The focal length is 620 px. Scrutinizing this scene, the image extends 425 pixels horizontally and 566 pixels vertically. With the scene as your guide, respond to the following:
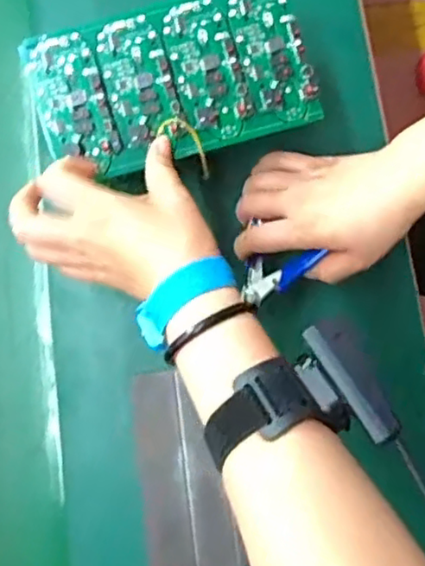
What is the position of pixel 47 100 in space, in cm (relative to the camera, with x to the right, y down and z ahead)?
(-11.3, -12.5, 40.5)

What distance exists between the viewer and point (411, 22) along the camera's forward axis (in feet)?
3.774

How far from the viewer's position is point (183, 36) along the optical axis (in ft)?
1.319

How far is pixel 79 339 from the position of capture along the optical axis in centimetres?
50.3

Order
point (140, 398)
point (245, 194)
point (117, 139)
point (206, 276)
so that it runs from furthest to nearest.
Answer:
point (140, 398) > point (245, 194) > point (117, 139) > point (206, 276)

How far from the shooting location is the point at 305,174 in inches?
17.58

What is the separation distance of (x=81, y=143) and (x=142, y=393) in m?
0.207

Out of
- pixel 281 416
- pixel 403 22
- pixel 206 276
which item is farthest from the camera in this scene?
pixel 403 22

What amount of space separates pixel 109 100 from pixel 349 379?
23.4 centimetres

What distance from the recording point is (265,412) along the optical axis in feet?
1.042

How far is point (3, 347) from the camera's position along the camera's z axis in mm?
509

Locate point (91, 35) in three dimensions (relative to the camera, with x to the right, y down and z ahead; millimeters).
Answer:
(-83, -170, 398)

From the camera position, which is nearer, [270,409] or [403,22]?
[270,409]

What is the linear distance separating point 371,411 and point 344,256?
0.444ft

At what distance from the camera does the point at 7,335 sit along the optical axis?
0.510 metres

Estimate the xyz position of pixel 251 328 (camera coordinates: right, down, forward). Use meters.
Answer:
(0.022, 0.022, 0.349)

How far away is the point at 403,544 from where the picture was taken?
0.984ft

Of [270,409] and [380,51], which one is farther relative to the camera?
[380,51]

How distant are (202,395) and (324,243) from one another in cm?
14.8

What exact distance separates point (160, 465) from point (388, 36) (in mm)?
971

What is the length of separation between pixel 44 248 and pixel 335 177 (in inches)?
8.02

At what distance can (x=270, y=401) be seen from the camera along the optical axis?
1.051 feet

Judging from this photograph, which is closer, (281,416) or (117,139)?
(281,416)
